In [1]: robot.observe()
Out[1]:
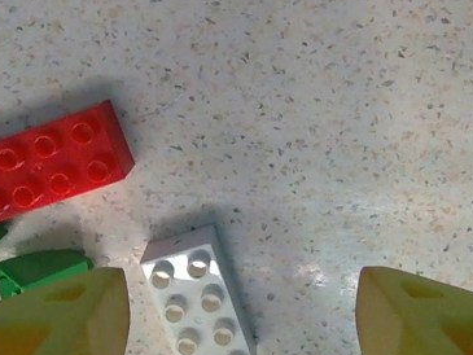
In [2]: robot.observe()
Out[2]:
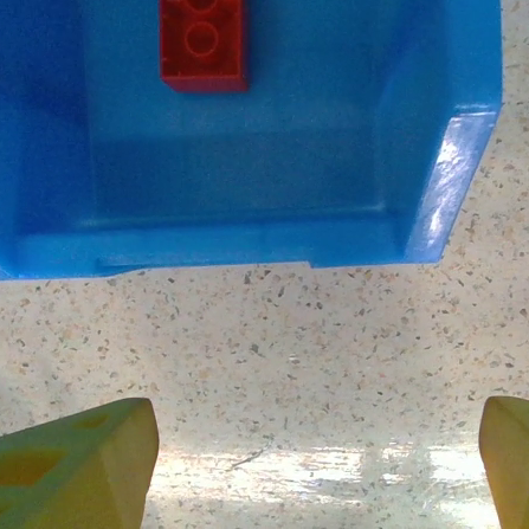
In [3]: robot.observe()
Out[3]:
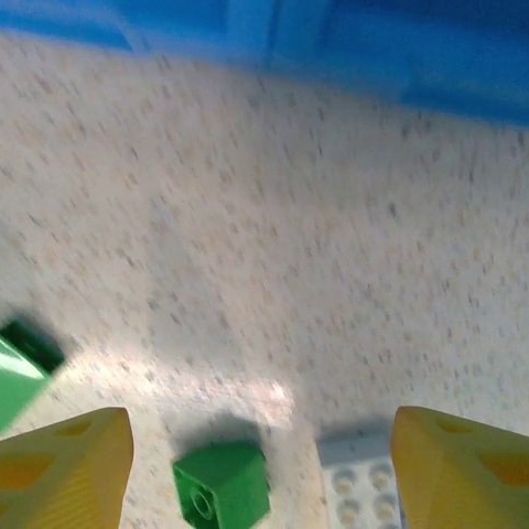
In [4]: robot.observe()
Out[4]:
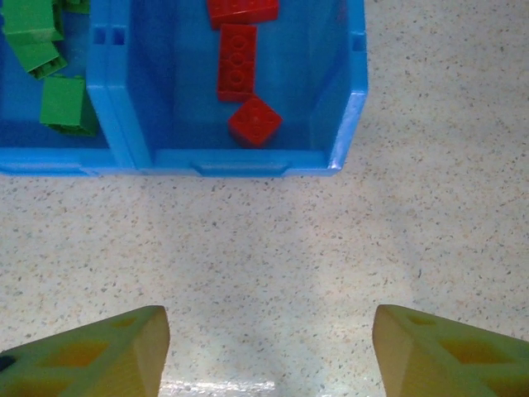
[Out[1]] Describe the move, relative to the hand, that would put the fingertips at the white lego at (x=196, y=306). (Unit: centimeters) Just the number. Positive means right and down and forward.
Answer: -1.7, 9.6, 8.4
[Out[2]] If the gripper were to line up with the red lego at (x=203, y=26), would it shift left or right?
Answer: left
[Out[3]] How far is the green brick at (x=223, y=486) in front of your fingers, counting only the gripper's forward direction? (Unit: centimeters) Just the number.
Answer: 4.9
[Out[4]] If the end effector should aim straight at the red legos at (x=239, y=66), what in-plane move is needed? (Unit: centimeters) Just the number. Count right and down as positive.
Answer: -2.5, -5.4
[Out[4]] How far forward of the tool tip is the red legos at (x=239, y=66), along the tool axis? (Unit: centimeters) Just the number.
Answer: 23.3
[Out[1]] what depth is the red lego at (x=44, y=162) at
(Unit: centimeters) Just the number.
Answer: 20.2
